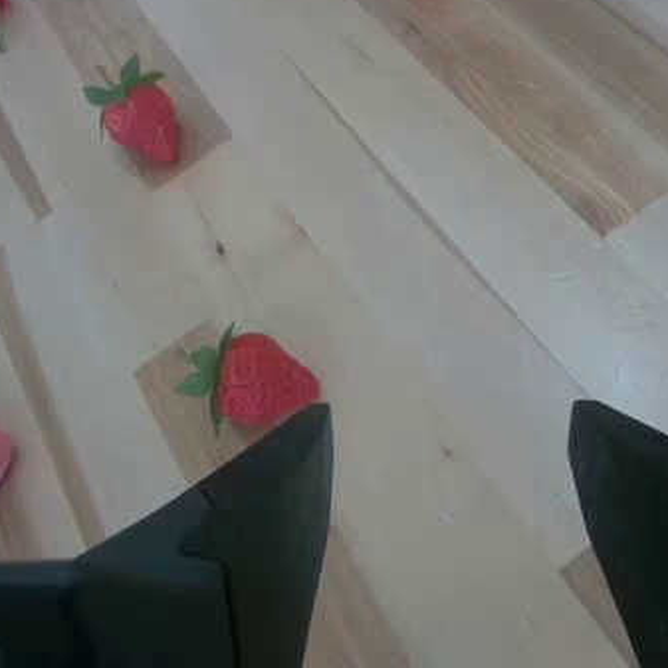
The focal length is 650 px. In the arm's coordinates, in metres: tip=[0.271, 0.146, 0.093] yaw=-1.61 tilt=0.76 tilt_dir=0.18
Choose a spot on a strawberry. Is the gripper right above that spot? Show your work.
Strawberry: at (256, 375)
Going straight down, the gripper lands at: (495, 497)
Offset right in the picture ~ -0.078 m
Offset up in the picture ~ 0.039 m
Picture right, in the arm's axes = (cos(yaw), sin(yaw)) = (cos(-1.61), sin(-1.61)) = (-0.039, -0.999)
Picture up, in the arm's axes = (-sin(yaw), cos(yaw)) = (0.999, -0.039)
Move = offset right * picture right + offset up * picture up = -0.078 * (-0.039, -0.999) + 0.039 * (0.999, -0.039) = (0.042, 0.076) m
New position = tip + move = (0.271, 0.146) + (0.042, 0.076) = (0.313, 0.222) m
Distance to move = sqrt(0.042**2 + 0.076**2) = 0.087 m
Lined up (within 0.02 m)? 0.087 >= 0.02, so no
